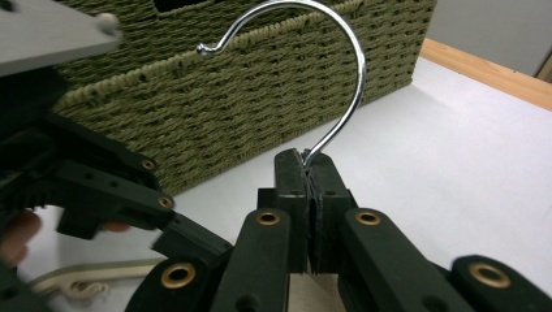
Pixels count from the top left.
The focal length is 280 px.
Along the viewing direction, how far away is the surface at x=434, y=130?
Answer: 28.9 cm.
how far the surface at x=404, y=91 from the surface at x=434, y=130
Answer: 7.2 cm.
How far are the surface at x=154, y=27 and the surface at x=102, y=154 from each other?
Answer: 32.7 cm.
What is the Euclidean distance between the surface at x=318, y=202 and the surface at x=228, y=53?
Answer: 15.7 cm.
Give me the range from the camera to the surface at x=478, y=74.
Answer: 38.4 cm.
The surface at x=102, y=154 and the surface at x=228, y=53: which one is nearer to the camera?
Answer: The surface at x=102, y=154.
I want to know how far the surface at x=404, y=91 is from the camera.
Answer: 33.9 cm.
